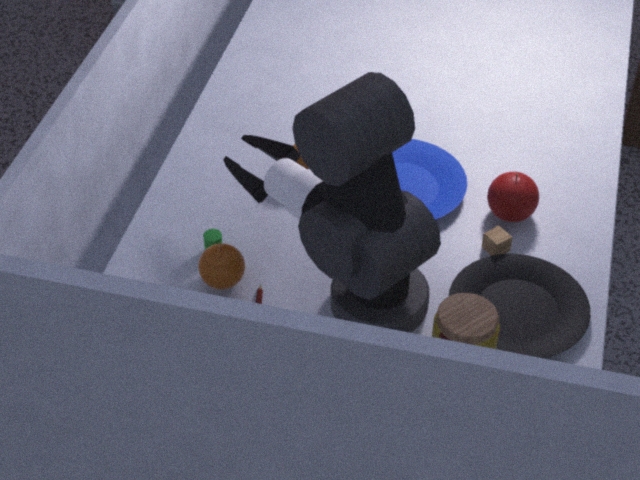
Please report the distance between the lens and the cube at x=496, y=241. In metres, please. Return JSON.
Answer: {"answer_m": 1.63}
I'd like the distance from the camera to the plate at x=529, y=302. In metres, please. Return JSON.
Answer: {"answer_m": 1.58}
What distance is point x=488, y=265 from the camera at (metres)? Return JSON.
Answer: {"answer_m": 1.62}
